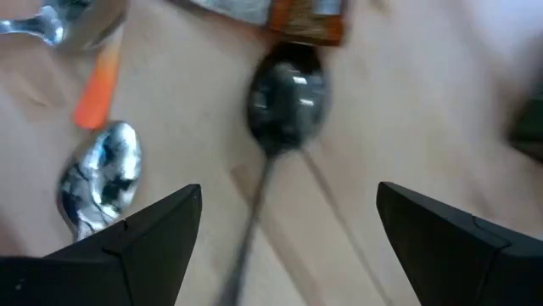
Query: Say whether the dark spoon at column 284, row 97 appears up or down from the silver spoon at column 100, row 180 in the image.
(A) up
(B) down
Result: A
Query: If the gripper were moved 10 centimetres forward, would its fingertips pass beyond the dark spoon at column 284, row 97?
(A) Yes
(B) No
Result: A
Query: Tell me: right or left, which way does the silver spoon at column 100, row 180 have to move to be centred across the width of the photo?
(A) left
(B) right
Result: B
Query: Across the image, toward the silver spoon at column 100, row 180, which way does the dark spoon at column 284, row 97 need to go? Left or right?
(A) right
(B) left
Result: B
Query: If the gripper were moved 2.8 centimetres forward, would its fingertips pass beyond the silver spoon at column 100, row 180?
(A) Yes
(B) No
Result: B
